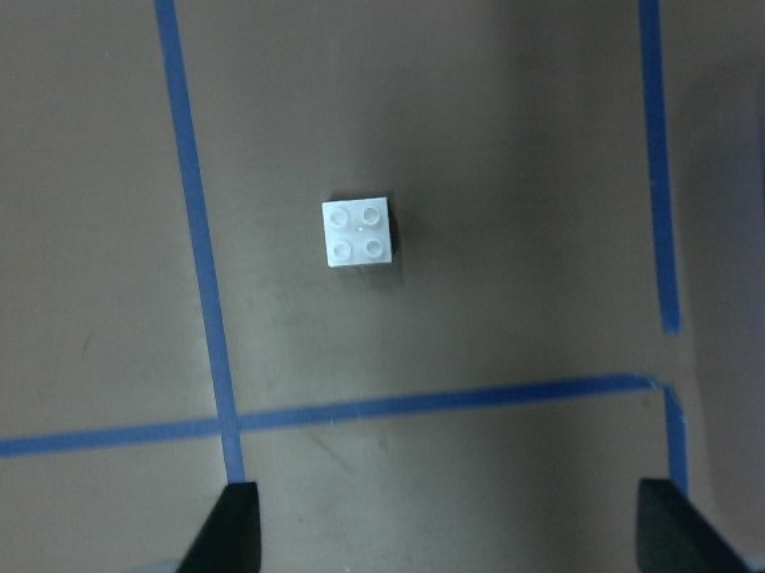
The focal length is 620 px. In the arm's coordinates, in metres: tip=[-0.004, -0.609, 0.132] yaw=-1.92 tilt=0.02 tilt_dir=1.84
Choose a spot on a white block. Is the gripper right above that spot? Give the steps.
White block: pixel (356, 228)
Where the gripper would land: (434, 344)
Gap right in the picture: about -0.037 m
Gap up in the picture: about 0.059 m
Picture right, in the arm's axes = (cos(yaw), sin(yaw)) = (cos(-1.92), sin(-1.92)) = (-0.342, -0.940)
Picture up, in the arm's axes = (-sin(yaw), cos(yaw)) = (0.940, -0.342)
Move = gap right * picture right + gap up * picture up = -0.037 * (-0.342, -0.940) + 0.059 * (0.940, -0.342) = (0.068, 0.015) m
Goal = tip + move = (-0.004, -0.609) + (0.068, 0.015) = (0.064, -0.594) m
Distance to move = sqrt(0.068^2 + 0.015^2) = 0.070 m
Lined up (within 0.02 m)? 0.070 >= 0.02, so no
